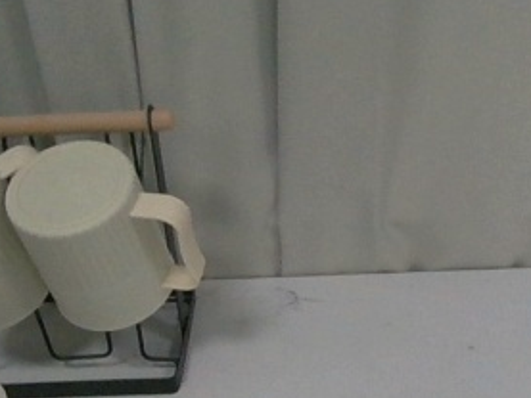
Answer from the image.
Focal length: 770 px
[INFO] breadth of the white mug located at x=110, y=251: 8.5 cm
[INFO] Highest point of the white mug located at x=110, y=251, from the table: 16.7 cm
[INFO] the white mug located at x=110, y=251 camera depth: 43.4 cm
